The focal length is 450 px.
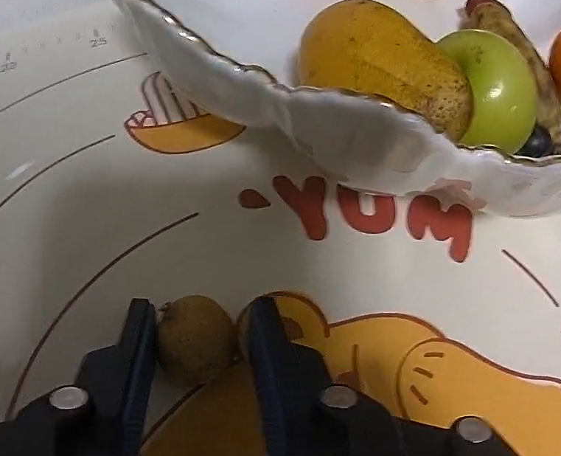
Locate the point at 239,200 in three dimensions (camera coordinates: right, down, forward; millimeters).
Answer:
(-14, -10, 158)

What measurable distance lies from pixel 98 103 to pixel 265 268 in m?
0.104

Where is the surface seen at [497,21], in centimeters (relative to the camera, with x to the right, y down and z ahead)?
(11.3, -9.8, 19.3)

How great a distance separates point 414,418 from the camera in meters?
0.122

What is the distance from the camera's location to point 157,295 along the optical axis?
0.442ft

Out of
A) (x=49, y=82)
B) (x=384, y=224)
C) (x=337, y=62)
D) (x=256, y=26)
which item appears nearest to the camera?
(x=337, y=62)

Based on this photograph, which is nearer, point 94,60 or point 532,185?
point 532,185

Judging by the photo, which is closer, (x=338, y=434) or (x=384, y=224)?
(x=338, y=434)

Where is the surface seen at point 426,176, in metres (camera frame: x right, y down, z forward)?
(0.037, -0.012, 0.112)

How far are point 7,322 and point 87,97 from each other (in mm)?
107

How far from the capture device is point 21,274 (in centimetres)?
13.1

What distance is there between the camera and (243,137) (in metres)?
0.175

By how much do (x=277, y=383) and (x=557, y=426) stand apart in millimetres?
108

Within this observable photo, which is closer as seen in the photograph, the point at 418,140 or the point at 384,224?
the point at 418,140

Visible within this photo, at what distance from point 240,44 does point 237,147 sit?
57 mm

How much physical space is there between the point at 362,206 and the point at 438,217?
1.19 inches

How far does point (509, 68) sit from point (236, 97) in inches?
3.76

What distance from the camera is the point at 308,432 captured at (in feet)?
0.257

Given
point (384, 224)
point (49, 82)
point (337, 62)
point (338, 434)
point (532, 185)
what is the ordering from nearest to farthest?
point (338, 434) < point (532, 185) < point (337, 62) < point (384, 224) < point (49, 82)

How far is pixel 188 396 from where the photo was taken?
0.119 meters

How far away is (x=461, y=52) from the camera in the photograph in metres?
0.140

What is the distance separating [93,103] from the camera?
17.8 cm

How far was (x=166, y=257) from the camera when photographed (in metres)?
0.142
